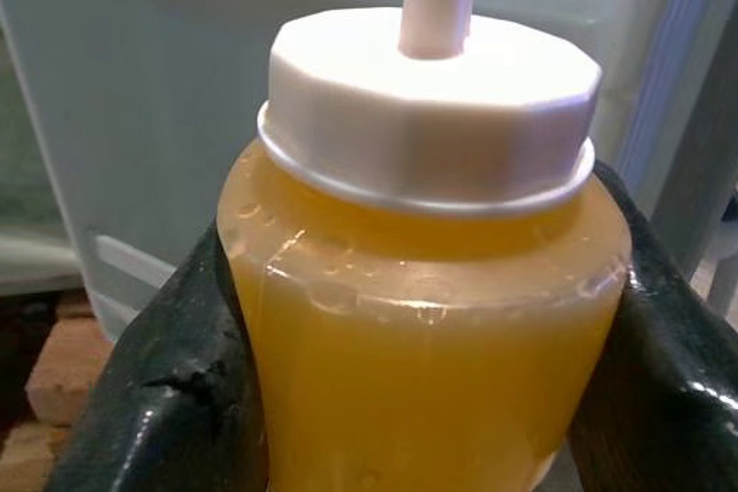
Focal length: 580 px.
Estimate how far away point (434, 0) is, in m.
0.060
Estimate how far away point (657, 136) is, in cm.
20.6
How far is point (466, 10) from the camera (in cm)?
6.2
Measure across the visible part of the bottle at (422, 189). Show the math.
True span ≈ 4.4 cm
Opposite edges: (218, 225), (593, 159)
Span in the image = √((593 − 218)² + (225 − 159)²) = 381 px
